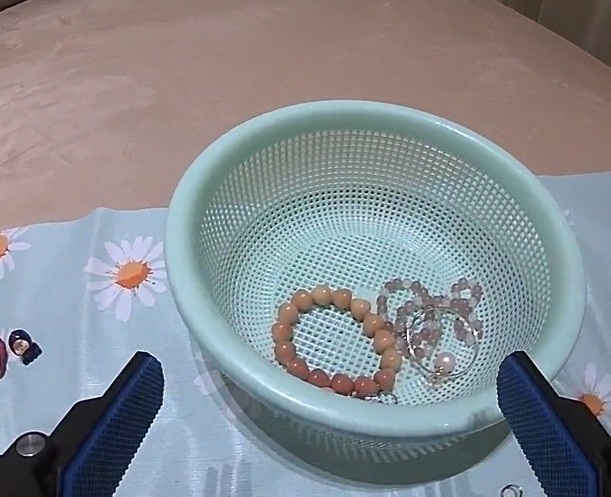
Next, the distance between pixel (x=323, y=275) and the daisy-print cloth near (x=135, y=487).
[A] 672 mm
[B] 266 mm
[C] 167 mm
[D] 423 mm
[C] 167 mm

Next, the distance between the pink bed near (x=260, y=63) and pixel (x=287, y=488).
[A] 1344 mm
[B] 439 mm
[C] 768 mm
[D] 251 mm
[B] 439 mm

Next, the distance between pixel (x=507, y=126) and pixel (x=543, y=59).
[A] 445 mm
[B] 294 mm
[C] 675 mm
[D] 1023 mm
[B] 294 mm

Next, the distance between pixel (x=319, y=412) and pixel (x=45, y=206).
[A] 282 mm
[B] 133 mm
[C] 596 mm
[A] 282 mm

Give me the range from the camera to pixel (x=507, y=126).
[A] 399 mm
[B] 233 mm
[A] 399 mm

